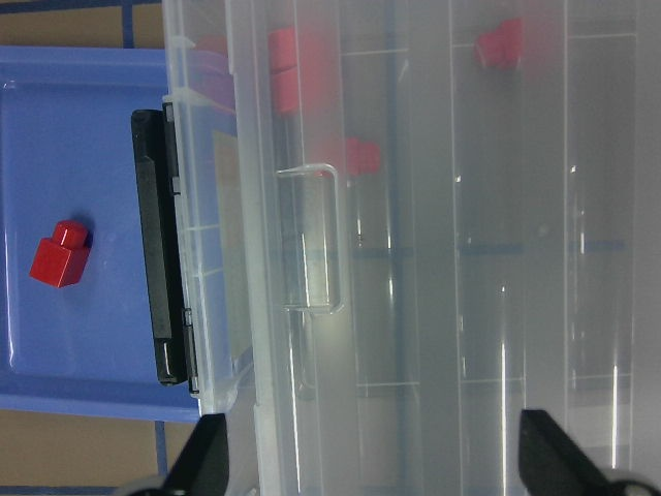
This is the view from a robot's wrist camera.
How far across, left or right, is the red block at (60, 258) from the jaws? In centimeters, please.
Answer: 25.9 left
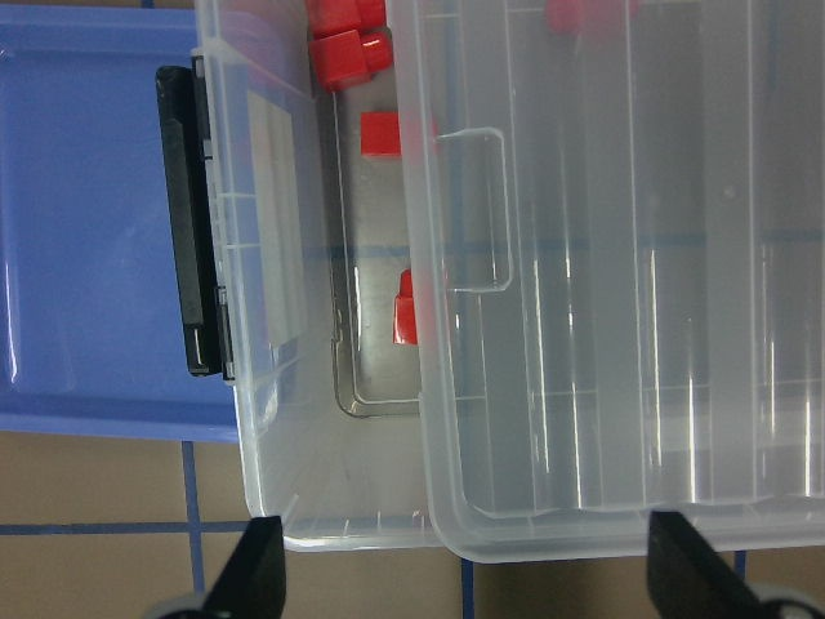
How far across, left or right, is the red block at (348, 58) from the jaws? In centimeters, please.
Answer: 6.3 left
